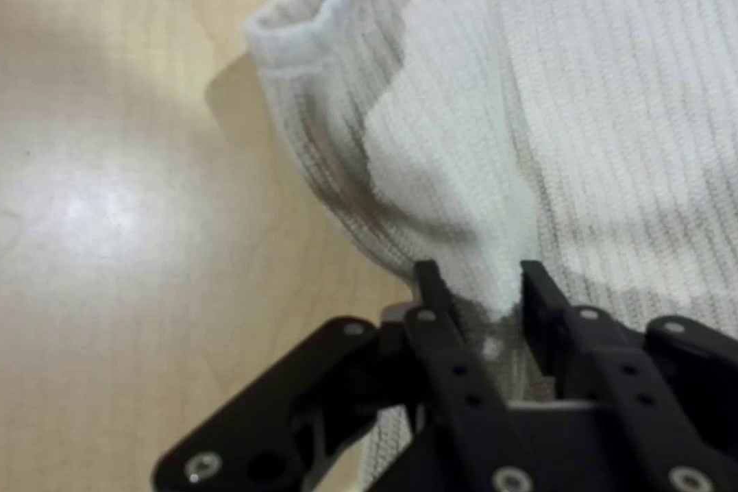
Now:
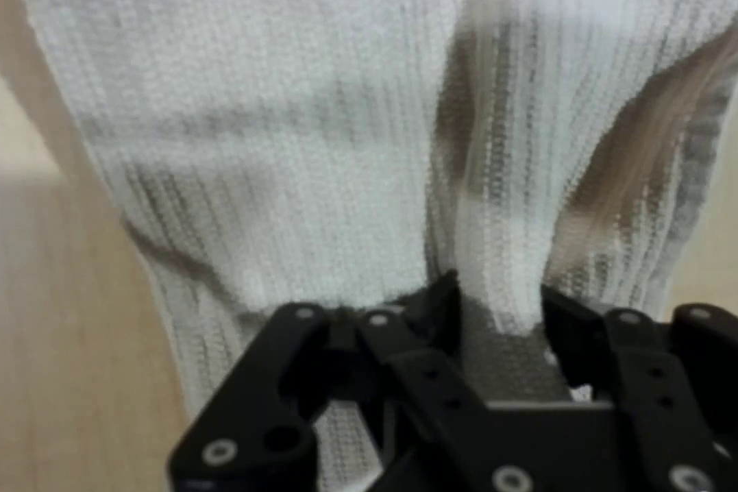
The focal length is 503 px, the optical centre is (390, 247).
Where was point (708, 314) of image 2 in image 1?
on the gripper
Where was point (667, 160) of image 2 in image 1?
out of view
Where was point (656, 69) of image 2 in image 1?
out of view
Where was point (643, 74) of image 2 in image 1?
out of view
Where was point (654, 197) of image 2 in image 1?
out of view
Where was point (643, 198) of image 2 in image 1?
out of view
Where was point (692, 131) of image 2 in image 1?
out of view
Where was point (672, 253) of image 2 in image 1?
out of view
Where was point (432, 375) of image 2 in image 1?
on the gripper
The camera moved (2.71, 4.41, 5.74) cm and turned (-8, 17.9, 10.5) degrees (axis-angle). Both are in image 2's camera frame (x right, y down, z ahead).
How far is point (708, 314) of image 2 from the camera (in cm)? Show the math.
Match in image 1: it moves with the camera, so can't triangulate
Depth: about 12.2 cm
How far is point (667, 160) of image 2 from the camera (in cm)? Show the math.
Match in image 1: out of view, so can't triangulate
Depth: about 15.8 cm
